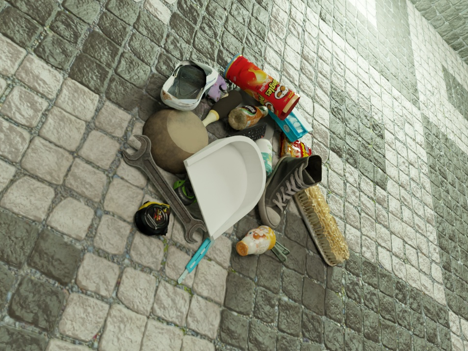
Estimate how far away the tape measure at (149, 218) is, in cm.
93.4
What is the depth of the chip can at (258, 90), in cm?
127.0
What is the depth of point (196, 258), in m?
0.974
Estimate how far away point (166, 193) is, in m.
0.977
